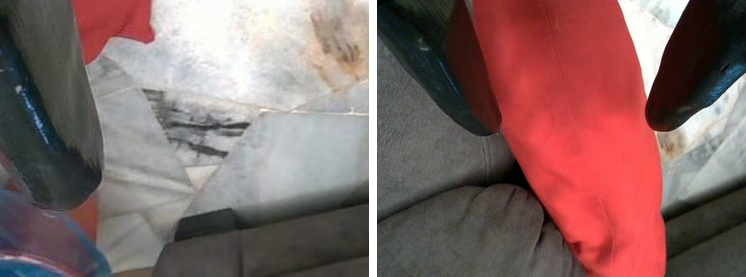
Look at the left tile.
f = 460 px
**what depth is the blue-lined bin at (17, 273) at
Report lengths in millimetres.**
809 mm.

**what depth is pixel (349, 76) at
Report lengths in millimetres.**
804 mm.

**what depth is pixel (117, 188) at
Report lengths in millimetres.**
995 mm.

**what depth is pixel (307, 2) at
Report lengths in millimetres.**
730 mm.

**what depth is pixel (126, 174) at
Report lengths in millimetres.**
966 mm.

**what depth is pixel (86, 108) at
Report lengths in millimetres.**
91 mm.

